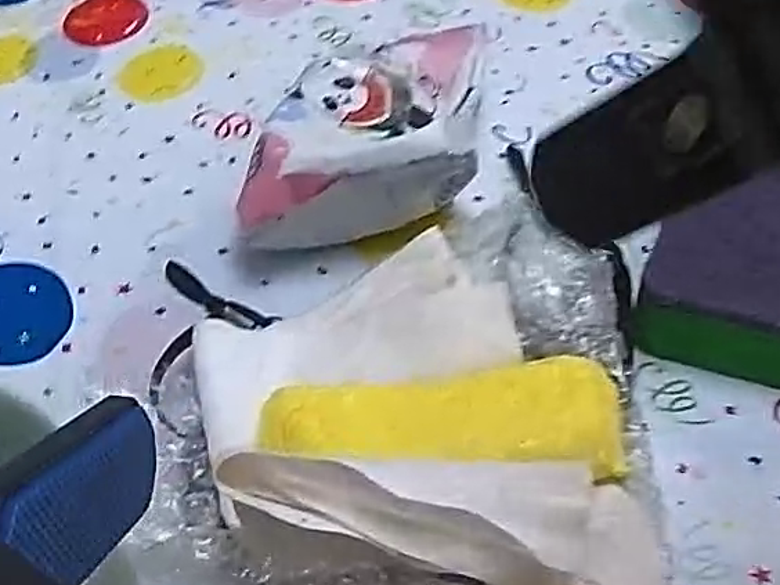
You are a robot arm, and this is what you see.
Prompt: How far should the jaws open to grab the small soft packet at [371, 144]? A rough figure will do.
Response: 8 cm

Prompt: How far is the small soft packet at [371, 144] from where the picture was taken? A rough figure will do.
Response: 32 cm

